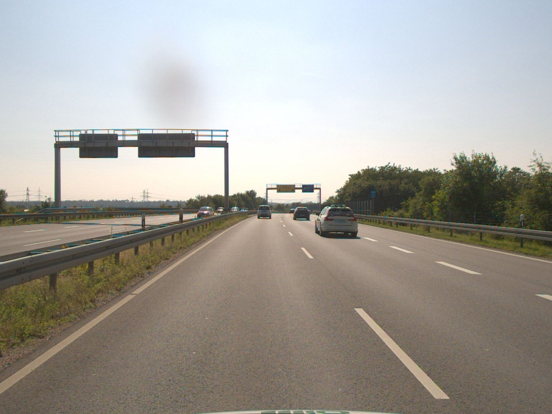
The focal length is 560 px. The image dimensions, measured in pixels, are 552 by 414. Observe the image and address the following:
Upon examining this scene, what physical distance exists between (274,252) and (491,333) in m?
11.9

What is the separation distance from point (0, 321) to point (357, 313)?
4715 millimetres

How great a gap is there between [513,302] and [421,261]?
22.2ft

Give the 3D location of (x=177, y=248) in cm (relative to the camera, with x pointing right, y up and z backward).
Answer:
(-328, -131, -1852)

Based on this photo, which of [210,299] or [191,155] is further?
[191,155]

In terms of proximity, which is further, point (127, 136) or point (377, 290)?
point (127, 136)

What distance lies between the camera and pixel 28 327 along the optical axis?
21.4ft

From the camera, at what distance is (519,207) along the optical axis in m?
25.5

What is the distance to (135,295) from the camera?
31.1ft

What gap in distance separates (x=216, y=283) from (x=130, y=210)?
67112 mm

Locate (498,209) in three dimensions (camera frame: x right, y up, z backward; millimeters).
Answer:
(12460, -165, -31179)

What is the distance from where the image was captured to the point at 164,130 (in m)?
50.6

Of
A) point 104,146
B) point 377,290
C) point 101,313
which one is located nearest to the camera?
point 101,313

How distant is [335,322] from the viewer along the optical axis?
294 inches

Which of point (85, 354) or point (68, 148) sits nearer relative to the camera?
point (85, 354)

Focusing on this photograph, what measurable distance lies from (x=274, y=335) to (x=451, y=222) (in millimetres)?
29835

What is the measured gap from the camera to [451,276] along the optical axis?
41.7ft

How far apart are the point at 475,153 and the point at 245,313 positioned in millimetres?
29211

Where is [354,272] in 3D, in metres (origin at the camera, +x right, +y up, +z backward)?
(1.87, -1.48, -13.20)

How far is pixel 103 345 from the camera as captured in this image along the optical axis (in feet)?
19.9

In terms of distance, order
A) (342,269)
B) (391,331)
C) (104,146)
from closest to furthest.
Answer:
(391,331) → (342,269) → (104,146)

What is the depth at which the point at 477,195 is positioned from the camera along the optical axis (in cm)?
3210

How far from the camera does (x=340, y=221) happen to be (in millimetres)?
26846
